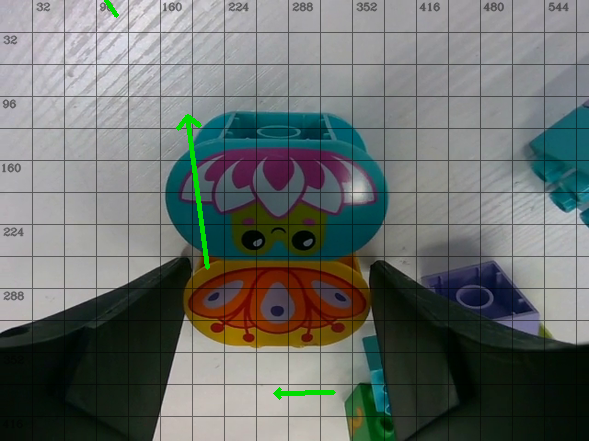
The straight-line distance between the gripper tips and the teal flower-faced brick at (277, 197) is 2.3 inches.
